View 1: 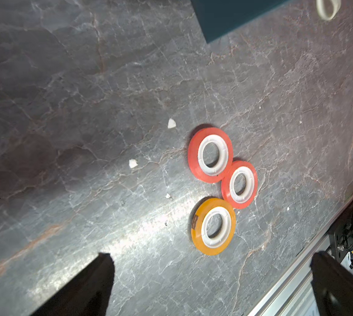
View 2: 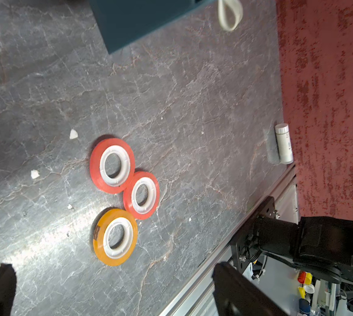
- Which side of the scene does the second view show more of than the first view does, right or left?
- Right.
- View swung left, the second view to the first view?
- Yes.
